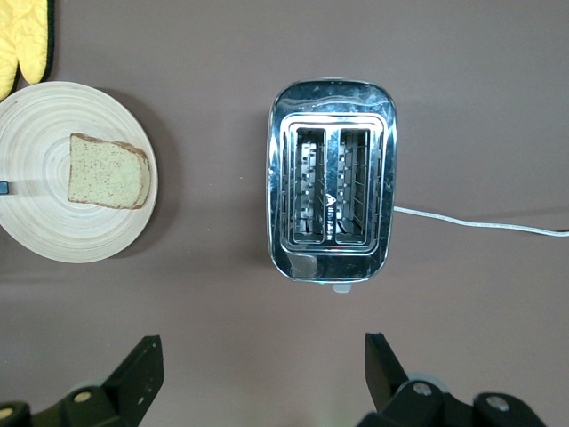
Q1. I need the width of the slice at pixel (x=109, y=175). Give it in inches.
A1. Around 5.5 inches across.

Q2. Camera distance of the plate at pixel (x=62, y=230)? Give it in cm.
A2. Roughly 60.9 centimetres.

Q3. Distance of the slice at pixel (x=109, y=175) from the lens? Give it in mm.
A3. That's 570 millimetres.

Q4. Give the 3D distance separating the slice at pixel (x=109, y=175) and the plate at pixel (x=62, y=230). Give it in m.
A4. Estimated: 0.146 metres.

